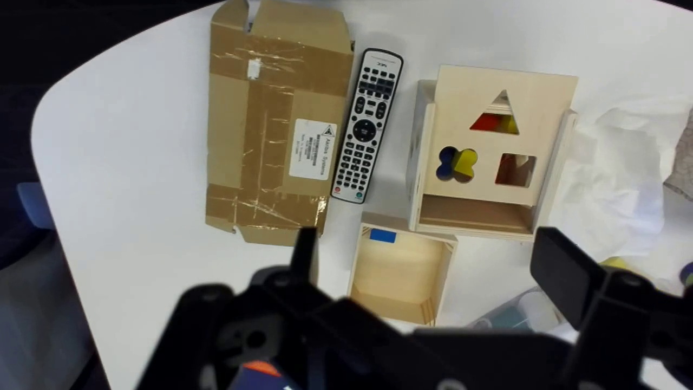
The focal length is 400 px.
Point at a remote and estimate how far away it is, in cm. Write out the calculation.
Position in the image: (381, 63)
Endpoints: (343, 200), (385, 50)
Apparent span = √((385 − 343)² + (200 − 50)²) = 156 px
Physical span ≈ 20.1 cm
Depth = focal length × physical span ÷ apparent span = 400 × 20.1 ÷ 156 = 51.5 cm
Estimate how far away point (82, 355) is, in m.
1.108
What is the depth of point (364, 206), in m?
0.578
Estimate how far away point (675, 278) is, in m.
0.581
